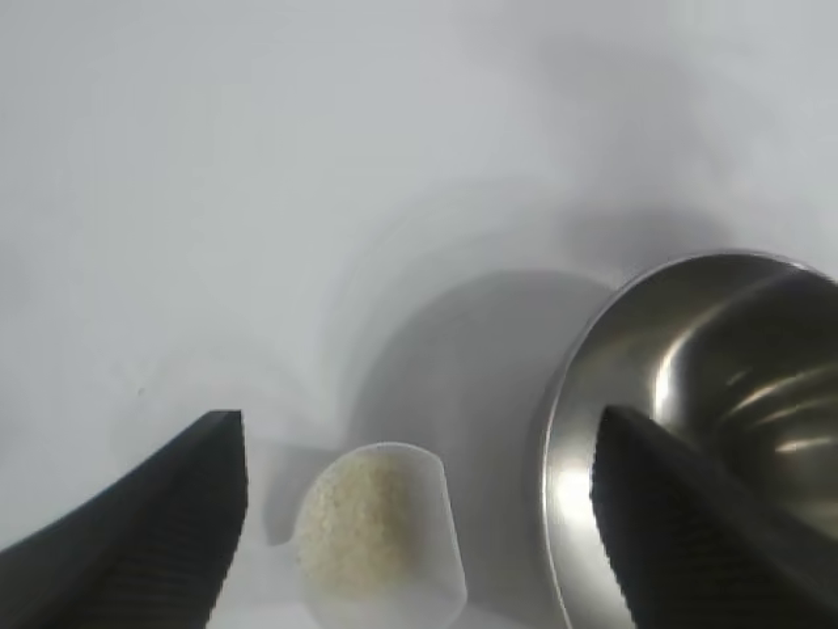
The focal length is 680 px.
Operator: Where would the rice be in the camera's coordinate system (x right, y down, z forward)? Give x, y, z in m.
Robot: [-0.034, 0.104, 0.311]
